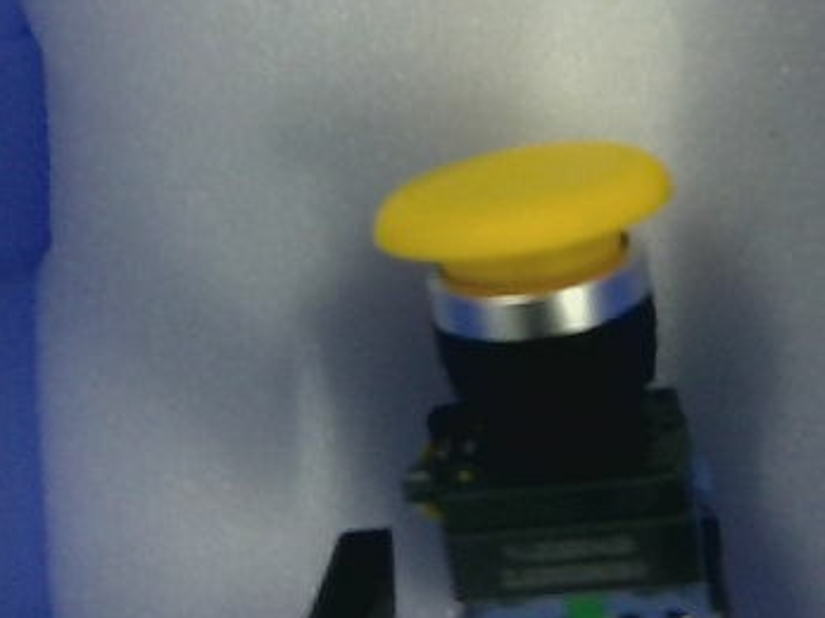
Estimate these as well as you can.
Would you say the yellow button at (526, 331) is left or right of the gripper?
left
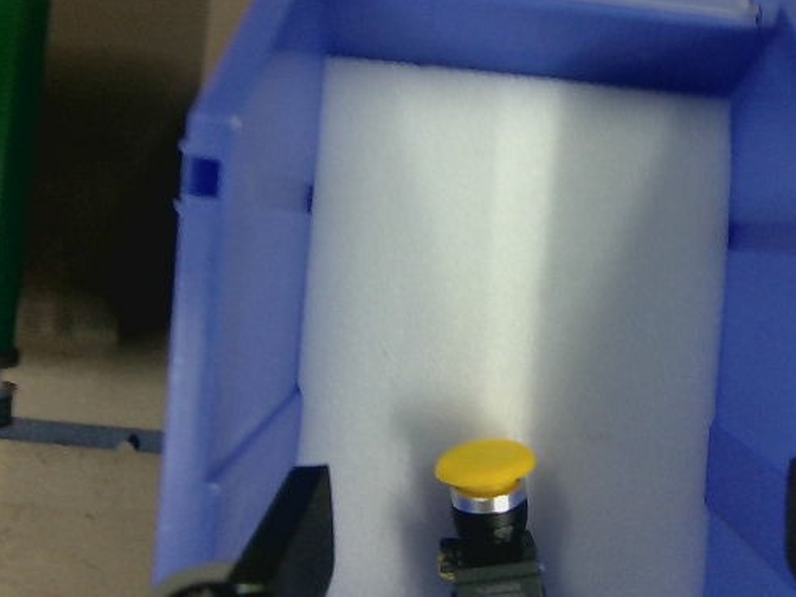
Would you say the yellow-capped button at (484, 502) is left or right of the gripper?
left
